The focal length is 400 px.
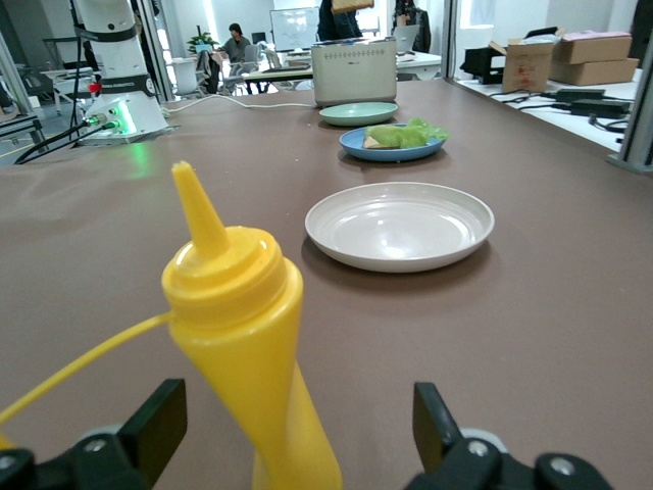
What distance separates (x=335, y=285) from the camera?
0.366 m

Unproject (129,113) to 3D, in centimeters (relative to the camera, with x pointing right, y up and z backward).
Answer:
(-51.3, 34.1, -100.4)

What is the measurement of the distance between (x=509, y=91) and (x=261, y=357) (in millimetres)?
1413

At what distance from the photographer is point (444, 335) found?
0.976ft

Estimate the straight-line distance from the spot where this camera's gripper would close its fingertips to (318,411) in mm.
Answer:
93

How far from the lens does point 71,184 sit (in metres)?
0.718

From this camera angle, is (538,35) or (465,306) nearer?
(465,306)

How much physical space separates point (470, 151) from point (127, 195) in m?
0.594

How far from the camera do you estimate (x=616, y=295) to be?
1.057 ft

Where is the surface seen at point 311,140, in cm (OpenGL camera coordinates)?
(-3.9, 23.4, -86.8)

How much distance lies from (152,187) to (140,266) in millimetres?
285

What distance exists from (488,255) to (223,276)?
0.337 meters

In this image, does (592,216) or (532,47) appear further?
(532,47)

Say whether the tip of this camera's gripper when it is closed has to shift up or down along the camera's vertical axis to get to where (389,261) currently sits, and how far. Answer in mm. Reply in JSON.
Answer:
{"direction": "up", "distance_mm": 47}

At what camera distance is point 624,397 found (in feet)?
0.778

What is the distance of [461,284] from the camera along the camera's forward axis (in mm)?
353

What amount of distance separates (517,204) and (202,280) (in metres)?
0.472

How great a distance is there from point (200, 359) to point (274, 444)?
0.049 m

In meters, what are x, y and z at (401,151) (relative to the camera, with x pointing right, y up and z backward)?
(0.119, 0.157, -0.651)

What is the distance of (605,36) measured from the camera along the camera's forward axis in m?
1.238

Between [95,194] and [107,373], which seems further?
[95,194]

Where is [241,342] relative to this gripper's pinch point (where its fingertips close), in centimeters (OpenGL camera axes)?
(-1.5, 3.1, 4.7)

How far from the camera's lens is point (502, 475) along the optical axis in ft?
0.321

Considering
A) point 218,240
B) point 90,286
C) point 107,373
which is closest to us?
point 218,240

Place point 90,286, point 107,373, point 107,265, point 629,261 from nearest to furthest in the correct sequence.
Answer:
point 107,373
point 629,261
point 90,286
point 107,265

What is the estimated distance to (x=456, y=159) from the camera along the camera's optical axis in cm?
67.3

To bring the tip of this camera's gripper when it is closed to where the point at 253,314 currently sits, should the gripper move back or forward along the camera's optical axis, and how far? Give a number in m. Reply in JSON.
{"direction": "back", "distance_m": 0.047}
